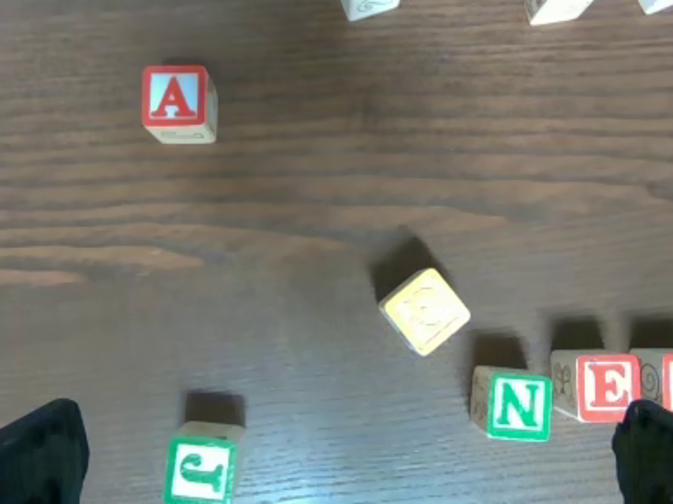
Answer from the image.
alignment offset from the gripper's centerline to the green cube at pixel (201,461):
6.4 centimeters left; 12.8 centimeters down
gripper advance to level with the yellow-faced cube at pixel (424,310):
14.8 centimeters
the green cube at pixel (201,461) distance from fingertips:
17.9 centimeters
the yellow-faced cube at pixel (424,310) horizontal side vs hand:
right
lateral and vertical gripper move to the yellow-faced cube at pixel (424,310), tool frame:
3.6 centimeters right; 7.4 centimeters down
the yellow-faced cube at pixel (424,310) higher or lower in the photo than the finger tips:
higher
